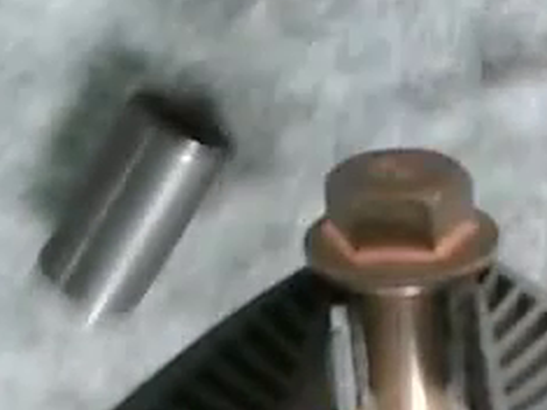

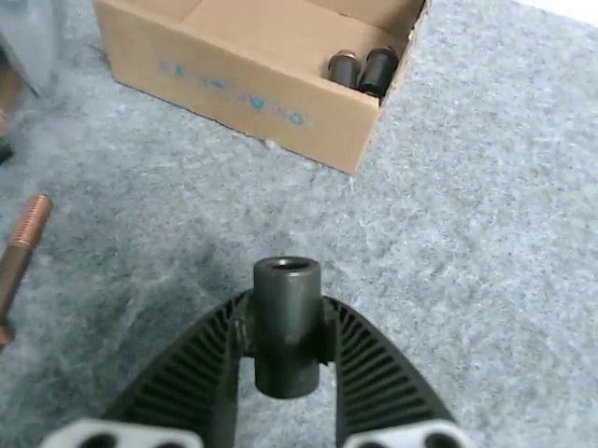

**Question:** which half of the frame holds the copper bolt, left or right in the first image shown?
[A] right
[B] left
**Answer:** [A] right

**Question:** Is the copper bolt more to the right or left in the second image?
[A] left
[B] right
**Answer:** [A] left

